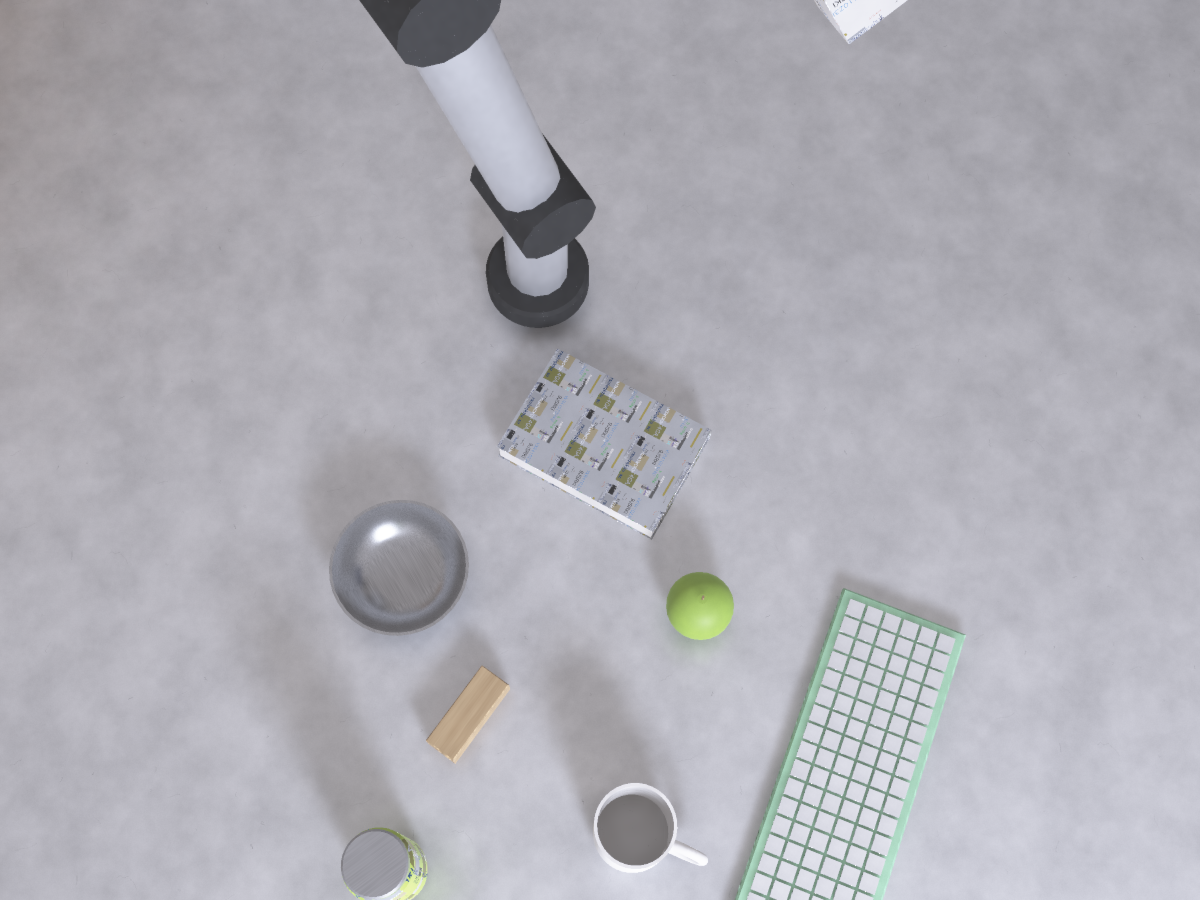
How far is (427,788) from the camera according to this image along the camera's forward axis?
1.384 m

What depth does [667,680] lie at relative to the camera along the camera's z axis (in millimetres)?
1422

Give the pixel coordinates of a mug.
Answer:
(639, 829)

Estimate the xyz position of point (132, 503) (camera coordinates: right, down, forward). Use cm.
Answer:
(-48.5, 5.5, 147.2)

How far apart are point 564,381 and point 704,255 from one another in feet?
0.740

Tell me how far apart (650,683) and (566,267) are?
17.45 inches

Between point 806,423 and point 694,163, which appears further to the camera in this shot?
point 694,163

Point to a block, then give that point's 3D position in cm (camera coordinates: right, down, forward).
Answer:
(468, 714), at (-12.8, 25.7, 138.0)

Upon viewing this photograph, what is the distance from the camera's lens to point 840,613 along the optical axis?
143.2cm

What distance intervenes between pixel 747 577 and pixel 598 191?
1.540 ft

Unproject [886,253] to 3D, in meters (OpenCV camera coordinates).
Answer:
(0.318, -0.218, 1.576)

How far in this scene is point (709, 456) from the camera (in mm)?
1497

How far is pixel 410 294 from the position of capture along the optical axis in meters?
1.552

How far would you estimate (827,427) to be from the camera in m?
1.510

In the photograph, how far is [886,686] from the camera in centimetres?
140.6

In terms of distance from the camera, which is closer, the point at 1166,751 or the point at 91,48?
the point at 1166,751

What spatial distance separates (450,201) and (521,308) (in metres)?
0.172

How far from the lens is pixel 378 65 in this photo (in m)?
1.643

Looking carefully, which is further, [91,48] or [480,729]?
[91,48]
